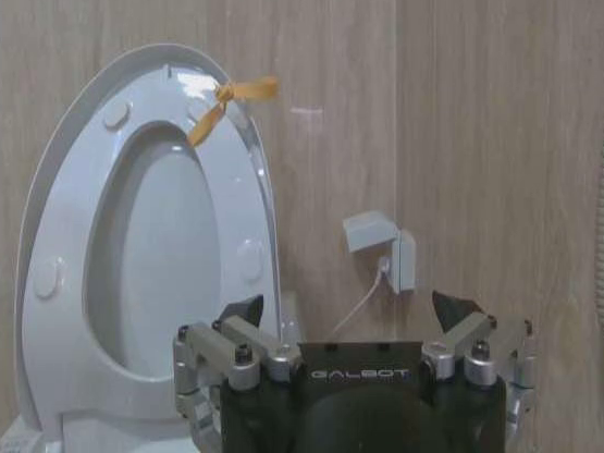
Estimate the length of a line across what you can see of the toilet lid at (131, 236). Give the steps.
Actual size ≈ 37.9 cm
Opposite edges: (20, 240), (274, 232)
Size in pixels = √((274 − 20)² + (240 − 232)²) = 254 px
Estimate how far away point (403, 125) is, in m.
0.84
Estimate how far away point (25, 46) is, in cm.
78.7
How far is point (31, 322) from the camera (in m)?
0.51
